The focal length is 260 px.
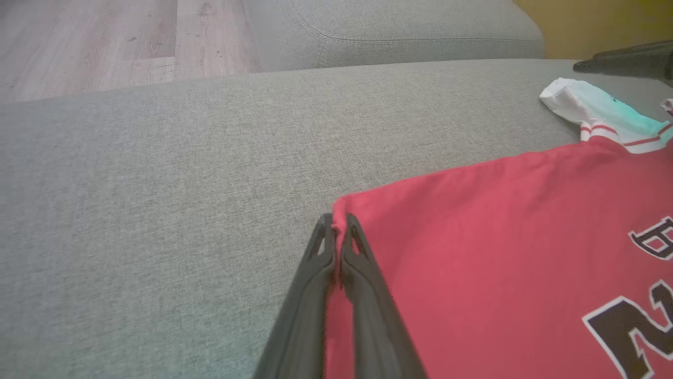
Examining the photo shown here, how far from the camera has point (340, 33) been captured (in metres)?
0.381

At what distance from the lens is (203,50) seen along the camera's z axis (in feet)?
2.903

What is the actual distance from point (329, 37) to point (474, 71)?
0.217m

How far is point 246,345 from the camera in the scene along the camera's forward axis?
11.3 cm

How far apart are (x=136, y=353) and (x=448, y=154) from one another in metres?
0.214

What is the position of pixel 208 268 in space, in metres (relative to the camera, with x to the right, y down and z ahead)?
(-0.064, 0.034, 0.129)

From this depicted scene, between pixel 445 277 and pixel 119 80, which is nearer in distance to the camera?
pixel 445 277

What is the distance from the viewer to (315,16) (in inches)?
15.62

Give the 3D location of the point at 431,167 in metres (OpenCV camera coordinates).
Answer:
(0.068, -0.023, 0.180)

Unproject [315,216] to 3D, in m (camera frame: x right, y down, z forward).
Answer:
(-0.012, 0.009, 0.151)

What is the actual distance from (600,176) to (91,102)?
16.20 inches

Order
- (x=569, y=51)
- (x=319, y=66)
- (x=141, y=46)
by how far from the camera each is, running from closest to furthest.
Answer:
(x=319, y=66) < (x=569, y=51) < (x=141, y=46)

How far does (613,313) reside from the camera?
134 millimetres

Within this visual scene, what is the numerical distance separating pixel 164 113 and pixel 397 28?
0.371 metres

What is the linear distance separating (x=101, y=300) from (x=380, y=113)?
21.2 cm

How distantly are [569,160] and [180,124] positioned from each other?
0.971 ft

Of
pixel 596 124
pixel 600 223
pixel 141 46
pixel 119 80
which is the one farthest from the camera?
pixel 141 46

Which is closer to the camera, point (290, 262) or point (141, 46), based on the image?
point (290, 262)

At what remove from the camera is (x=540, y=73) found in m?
0.306

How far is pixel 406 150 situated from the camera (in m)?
0.188

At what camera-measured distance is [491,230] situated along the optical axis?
0.514ft

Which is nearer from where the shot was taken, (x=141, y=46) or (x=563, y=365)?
(x=563, y=365)

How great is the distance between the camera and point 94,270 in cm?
12.3
